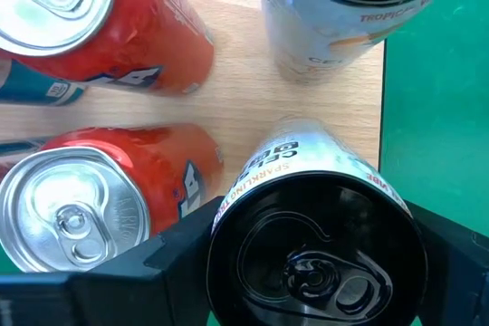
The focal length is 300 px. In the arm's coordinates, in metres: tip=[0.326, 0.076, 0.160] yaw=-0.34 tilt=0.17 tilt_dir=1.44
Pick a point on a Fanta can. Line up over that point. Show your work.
Fanta can: at (88, 208)
Going straight down, the gripper lands at: (315, 213)
Error right in the picture ~ -0.082 m
Error up in the picture ~ 0.003 m
Picture right, in the arm's axes = (cos(yaw), sin(yaw)) = (cos(-0.34), sin(-0.34)) = (0.943, -0.333)
Picture up, in the arm's axes = (-sin(yaw), cos(yaw)) = (0.333, 0.943)
Move = error right * picture right + error up * picture up = -0.082 * (0.943, -0.333) + 0.003 * (0.333, 0.943) = (-0.076, 0.030) m
Target = tip + move = (0.326, 0.076) + (-0.076, 0.030) = (0.250, 0.106) m
Distance to move = sqrt((-0.076)**2 + 0.030**2) = 0.082 m
Lined up before the move (within 0.02 m)? 0.082 >= 0.02, so no
